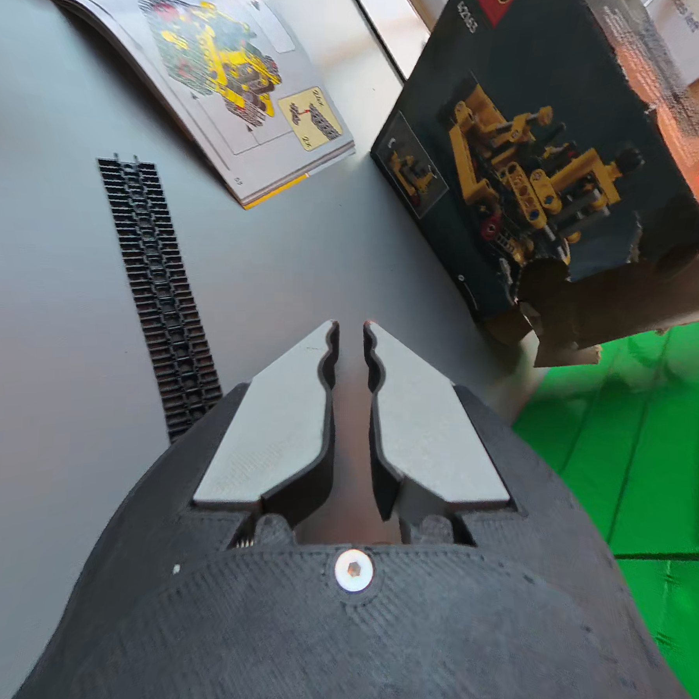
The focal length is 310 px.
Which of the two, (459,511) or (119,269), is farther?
(119,269)

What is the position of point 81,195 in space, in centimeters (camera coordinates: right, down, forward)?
(-10.6, -6.1, 12.7)

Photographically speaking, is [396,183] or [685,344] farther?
[396,183]

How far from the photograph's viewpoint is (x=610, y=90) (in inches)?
4.52

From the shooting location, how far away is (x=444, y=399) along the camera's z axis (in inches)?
3.54

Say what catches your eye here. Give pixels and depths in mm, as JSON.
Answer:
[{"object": "booklet", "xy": [228, 80], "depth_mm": 162}, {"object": "dark set box", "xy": [545, 162], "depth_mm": 141}, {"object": "green bin", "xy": [627, 445], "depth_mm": 128}, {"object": "track strip", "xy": [156, 287], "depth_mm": 129}]

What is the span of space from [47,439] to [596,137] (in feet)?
0.739

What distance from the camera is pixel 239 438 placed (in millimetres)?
77

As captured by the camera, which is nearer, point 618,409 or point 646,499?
point 646,499

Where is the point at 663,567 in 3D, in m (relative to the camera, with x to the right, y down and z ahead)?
(0.249, 0.173, 0.244)

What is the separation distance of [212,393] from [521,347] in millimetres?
219

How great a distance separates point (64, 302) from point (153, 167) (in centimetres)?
7.3

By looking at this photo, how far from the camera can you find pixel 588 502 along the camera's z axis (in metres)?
0.116

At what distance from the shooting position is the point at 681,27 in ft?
0.537

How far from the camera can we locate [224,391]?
0.430 feet

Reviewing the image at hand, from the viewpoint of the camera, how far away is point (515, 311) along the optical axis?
0.777 feet

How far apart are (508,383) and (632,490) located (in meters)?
0.115

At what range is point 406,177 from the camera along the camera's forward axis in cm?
20.5
